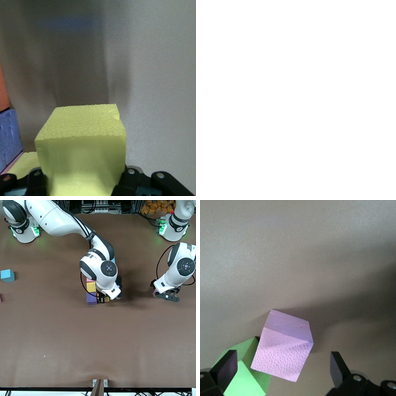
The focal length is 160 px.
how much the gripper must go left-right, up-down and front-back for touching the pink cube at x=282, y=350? left 0.3 centimetres; up 0.3 centimetres; forward 1.7 centimetres
